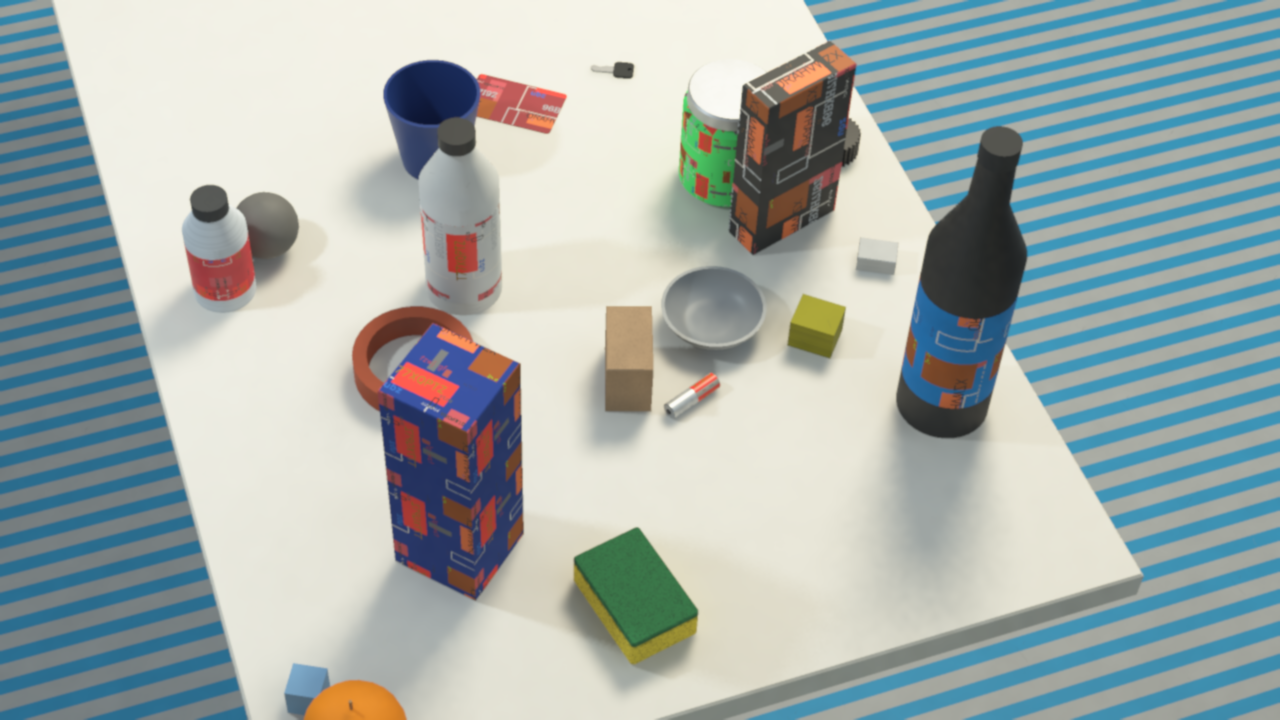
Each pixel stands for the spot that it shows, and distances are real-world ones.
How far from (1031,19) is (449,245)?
5.954ft

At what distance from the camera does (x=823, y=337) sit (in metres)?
1.763

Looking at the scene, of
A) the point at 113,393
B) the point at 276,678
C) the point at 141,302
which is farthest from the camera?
the point at 113,393

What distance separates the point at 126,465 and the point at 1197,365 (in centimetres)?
142.0

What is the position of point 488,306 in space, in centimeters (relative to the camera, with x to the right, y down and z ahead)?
(-12.7, -4.5, 180.1)

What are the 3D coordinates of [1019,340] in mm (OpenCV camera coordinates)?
(515, -26, 2914)

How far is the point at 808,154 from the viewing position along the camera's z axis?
179.6 centimetres

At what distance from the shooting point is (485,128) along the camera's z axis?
1.936 m

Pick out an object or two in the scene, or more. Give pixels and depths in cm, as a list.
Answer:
- bottle (218, 251): 173.3 cm
- key (616, 70): 198.4 cm

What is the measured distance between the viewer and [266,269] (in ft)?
5.980

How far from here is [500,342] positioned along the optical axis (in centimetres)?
178.1

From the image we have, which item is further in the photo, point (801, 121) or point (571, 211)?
point (571, 211)

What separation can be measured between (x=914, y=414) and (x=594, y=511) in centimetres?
27.1

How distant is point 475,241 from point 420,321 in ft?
0.290

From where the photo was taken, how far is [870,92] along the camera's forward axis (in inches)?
126.32

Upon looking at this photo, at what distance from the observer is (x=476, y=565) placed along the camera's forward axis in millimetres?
1588

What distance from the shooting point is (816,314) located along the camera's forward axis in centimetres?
177.1

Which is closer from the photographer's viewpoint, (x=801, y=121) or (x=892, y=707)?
(x=801, y=121)
